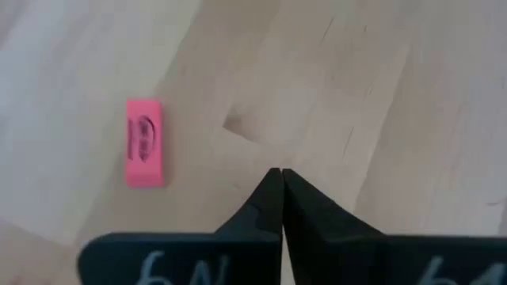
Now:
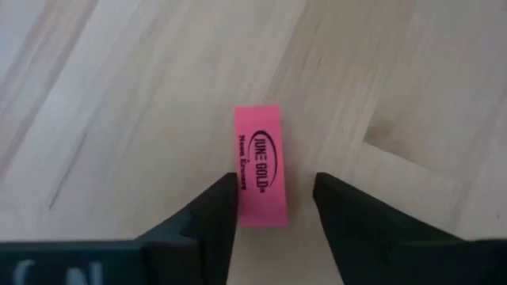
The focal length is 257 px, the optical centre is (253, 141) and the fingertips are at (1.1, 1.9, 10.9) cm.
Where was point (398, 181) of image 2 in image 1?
[243, 154]
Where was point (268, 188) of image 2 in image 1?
[148, 159]
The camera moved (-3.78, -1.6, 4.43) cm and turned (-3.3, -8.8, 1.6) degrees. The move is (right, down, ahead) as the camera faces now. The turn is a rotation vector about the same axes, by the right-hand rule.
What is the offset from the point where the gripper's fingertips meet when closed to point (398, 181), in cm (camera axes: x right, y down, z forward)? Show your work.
Match in image 1: (243, 154)
Lens distortion: small
Corrected for the turn = (243, 154) rotated by (3.3, 8.8, -1.6) degrees = (283, 139)
Shift in x = 283 - 398 = -115 px
Pixels from centre = 283 - 253 = 30 px
Depth = (focal length · move right - pixels from centre · move ahead) / shift = (257 · (-3.78) - 30 · 4.43) / (-115) = (-971.46 - 132.9) / (-115) = -1104.36 / (-115) = 9.6 cm
Right of the camera = (x - centre x) · depth / focal length = (398 - 253) · 9.6 / 257 = 5.4 cm
Down from the camera = (y - centre y) · depth / focal length = (181 - 141) · 9.6 / 257 = 1.5 cm
From the fingertips = (right, down, depth) - fingertips = (5.4, 1.5, 9.6) - (1.1, 1.9, 10.9) = (4.3, -0.4, -1.3) cm
Is that point where the fingertips would close? maybe
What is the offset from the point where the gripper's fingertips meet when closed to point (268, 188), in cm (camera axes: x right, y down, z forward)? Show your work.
Match in image 1: (148, 159)
Lens distortion: small
Corrected for the turn = (148, 159) rotated by (3.3, 8.8, -1.6) degrees = (192, 146)
Shift in x = 192 - 268 = -76 px
Pixels from centre = 192 - 253 = -61 px
Depth = (focal length · move right - pixels from centre · move ahead) / shift = (257 · (-3.78) - (-61) · 4.43) / (-76) = (-971.46 - (-270.23)) / (-76) = -701.23 / (-76) = 9.2 cm
Right of the camera = (x - centre x) · depth / focal length = (268 - 253) · 9.2 / 257 = 0.5 cm
Down from the camera = (y - centre y) · depth / focal length = (188 - 141) · 9.2 / 257 = 1.7 cm
From the fingertips = (right, down, depth) - fingertips = (0.5, 1.7, 9.2) - (1.1, 1.9, 10.9) = (-0.6, -0.2, -1.7) cm
Is that point where the fingertips would close? yes
